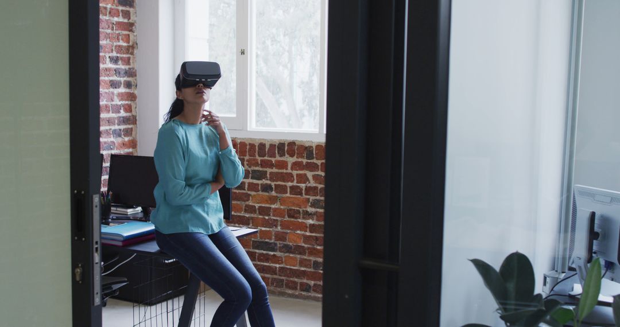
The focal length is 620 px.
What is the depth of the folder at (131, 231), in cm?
311.5
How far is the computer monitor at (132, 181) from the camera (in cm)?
345.3
